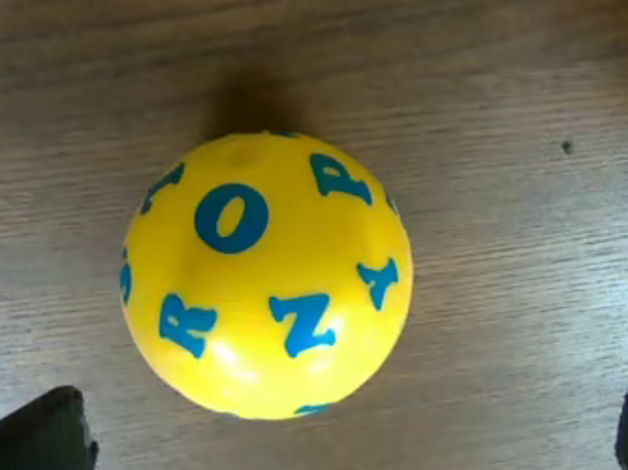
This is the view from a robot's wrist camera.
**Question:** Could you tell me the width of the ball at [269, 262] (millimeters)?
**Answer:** ~62 mm

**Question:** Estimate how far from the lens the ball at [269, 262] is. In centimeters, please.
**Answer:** ~11.6 cm

